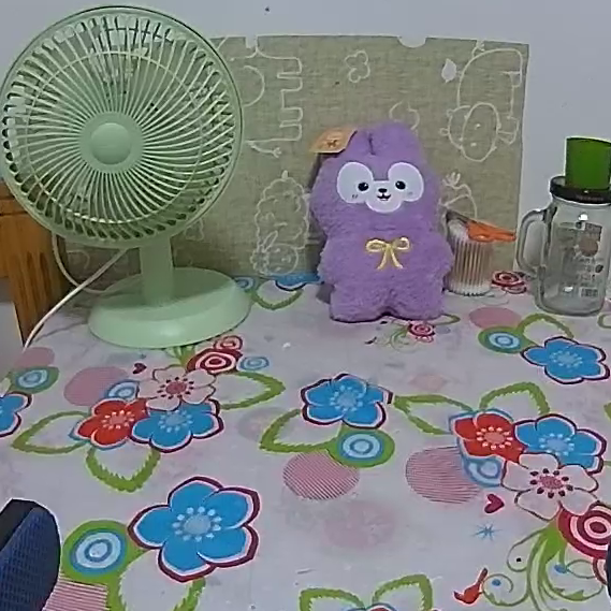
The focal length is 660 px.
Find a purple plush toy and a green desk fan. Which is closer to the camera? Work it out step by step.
Purple plush toy: at (379, 223), depth ≈ 66.5 cm
Green desk fan: at (135, 170), depth ≈ 52.1 cm
Depths: 52.1 < 66.5
Closer: green desk fan
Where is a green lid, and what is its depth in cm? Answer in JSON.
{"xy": [590, 163], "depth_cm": 63.1}
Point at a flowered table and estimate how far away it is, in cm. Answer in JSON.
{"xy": [323, 535], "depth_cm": 39.9}
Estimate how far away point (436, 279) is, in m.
0.682
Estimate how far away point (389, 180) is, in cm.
68.4
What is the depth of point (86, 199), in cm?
52.9
